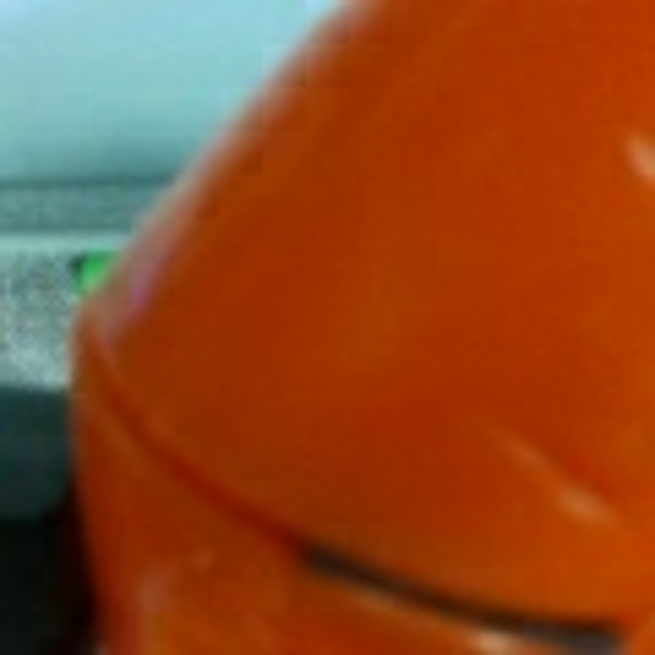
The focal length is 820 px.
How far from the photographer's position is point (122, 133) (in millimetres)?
268

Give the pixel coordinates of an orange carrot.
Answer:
(395,357)

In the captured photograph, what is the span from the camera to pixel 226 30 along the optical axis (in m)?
0.261

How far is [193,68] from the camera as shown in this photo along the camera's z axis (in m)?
0.264

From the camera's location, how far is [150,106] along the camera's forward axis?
10.47 inches
